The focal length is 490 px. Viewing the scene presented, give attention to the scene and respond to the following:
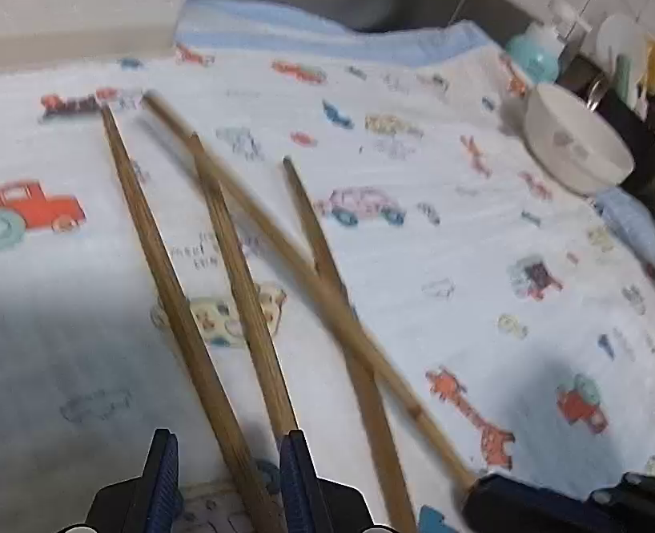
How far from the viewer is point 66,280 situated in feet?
0.49

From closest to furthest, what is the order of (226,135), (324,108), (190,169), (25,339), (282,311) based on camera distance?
1. (25,339)
2. (282,311)
3. (190,169)
4. (226,135)
5. (324,108)

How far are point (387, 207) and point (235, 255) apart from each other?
10.8 centimetres

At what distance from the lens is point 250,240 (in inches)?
7.84

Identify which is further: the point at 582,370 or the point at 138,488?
the point at 582,370

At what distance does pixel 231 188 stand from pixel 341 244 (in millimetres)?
55

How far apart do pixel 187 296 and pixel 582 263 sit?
30.7 centimetres

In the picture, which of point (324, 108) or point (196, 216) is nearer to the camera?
point (196, 216)

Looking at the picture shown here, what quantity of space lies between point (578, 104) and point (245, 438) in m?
0.51

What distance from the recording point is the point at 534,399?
0.22 meters

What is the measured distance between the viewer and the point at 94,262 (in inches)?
6.26

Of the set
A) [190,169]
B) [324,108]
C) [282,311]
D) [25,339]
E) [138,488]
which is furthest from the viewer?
[324,108]

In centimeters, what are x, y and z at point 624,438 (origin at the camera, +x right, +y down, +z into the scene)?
(17.5, 8.9, 23.3)

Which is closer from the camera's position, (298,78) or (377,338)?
(377,338)

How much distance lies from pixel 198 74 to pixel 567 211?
1.059ft

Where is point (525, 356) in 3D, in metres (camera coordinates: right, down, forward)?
(0.102, 0.042, 0.235)

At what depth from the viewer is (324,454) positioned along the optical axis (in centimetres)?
15.0

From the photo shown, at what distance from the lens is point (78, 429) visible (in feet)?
0.39

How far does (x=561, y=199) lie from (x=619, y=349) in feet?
0.56

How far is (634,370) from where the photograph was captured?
0.29 m

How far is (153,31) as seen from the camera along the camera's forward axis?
0.884ft

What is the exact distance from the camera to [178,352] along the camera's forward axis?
150mm

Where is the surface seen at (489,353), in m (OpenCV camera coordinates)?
(0.078, 0.039, 0.222)
